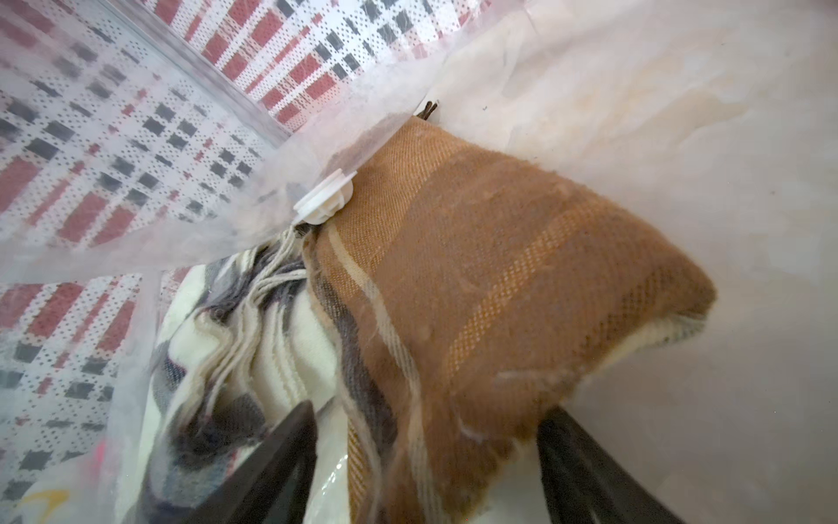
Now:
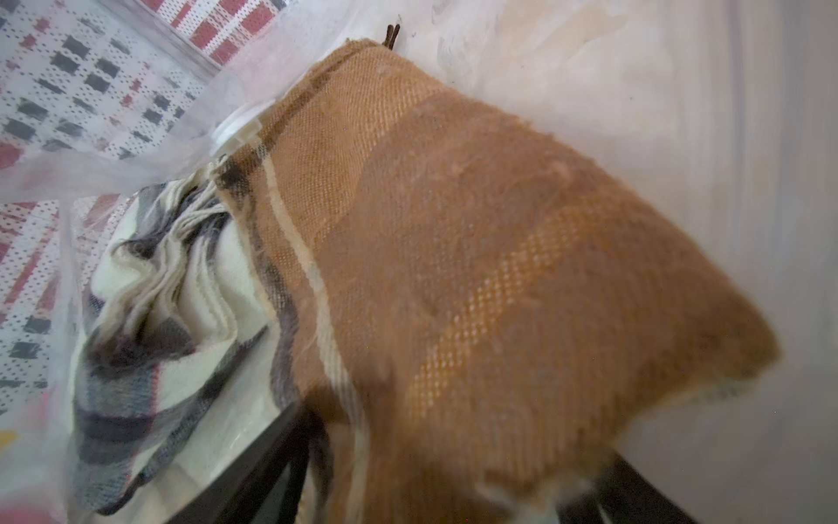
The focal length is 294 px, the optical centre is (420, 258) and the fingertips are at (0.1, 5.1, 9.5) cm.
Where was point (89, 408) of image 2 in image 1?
[161, 496]
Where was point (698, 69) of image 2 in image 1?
out of view
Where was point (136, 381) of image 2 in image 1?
[214, 470]
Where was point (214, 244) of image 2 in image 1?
[289, 313]
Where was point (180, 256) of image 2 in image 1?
[257, 324]
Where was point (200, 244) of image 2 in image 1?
[276, 311]
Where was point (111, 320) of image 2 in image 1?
[193, 396]
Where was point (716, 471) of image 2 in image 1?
out of view
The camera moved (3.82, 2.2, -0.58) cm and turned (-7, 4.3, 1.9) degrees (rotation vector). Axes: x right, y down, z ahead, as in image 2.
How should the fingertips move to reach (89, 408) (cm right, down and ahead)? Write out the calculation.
Same point in image 1: (161, 496)
Lens distortion: small
Corrected for the turn = (161, 496) rotated by (7, -4.3, -1.9) degrees = (153, 463)
Shift in x = 153 − 89 = 64 px
Pixels from centre = 153 − 420 = -267 px
Depth = (focal length × move right − pixels from centre × move ahead) ÷ shift = (294 × 3.82 − (-267) × (-0.58)) ÷ 64 = (1123.08 − 154.86) ÷ 64 = 968.22 ÷ 64 = 15.1 cm
Right of the camera ≈ -17.1 cm
Down from the camera ≈ 7.2 cm
From the fingertips = (right, down, depth) − fingertips = (-17.1, 7.2, 15.1) − (0.1, 5.1, 9.5) = (-17.2, 2.1, 5.6) cm
Between the fingers? no
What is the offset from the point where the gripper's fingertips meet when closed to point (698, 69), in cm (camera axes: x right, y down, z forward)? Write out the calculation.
Same point in image 1: out of view, so can't triangulate
Estimated depth ≈ 11.7 cm
Right of the camera ≈ 11.2 cm
Down from the camera ≈ -7.1 cm
From the fingertips = (right, down, depth) − fingertips = (11.2, -7.1, 11.7) − (0.1, 5.1, 9.5) = (11.1, -12.2, 2.2) cm
Between the fingers? no
